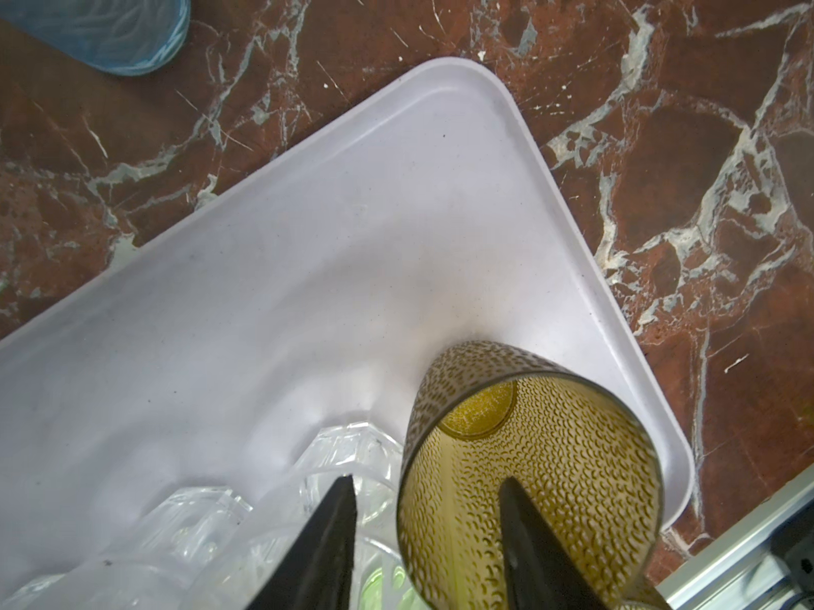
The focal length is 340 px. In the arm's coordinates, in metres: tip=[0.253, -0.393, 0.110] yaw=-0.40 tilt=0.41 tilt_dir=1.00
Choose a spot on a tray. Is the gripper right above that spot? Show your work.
Tray: pixel (398, 242)
Where the gripper would land: (416, 390)
Offset right in the picture: about -0.009 m
Offset up in the picture: about 0.075 m
Picture right, in the arm's axes = (cos(yaw), sin(yaw)) = (cos(-0.40), sin(-0.40)) = (0.921, -0.389)
Picture up, in the arm's axes = (-sin(yaw), cos(yaw)) = (0.389, 0.921)
Move = offset right * picture right + offset up * picture up = -0.009 * (0.921, -0.389) + 0.075 * (0.389, 0.921) = (0.021, 0.073) m
Goal = tip + move = (0.253, -0.393) + (0.021, 0.073) = (0.274, -0.320) m
Length of the move = sqrt(0.021^2 + 0.073^2) = 0.076 m
Lined up (within 0.02 m)? 0.076 >= 0.02, so no
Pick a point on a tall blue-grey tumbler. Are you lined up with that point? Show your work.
Tall blue-grey tumbler: pixel (123, 36)
Where the gripper would land: (416, 390)
Offset right in the picture: about -0.122 m
Offset up in the picture: about 0.153 m
Picture right, in the arm's axes = (cos(yaw), sin(yaw)) = (cos(-0.40), sin(-0.40)) = (0.921, -0.389)
Picture up, in the arm's axes = (-sin(yaw), cos(yaw)) = (0.389, 0.921)
Move = offset right * picture right + offset up * picture up = -0.122 * (0.921, -0.389) + 0.153 * (0.389, 0.921) = (-0.053, 0.188) m
Goal = tip + move = (0.253, -0.393) + (-0.053, 0.188) = (0.200, -0.205) m
Length of the move = sqrt((-0.053)^2 + 0.188^2) = 0.195 m
Lined up (within 0.02 m)? 0.195 >= 0.02, so no
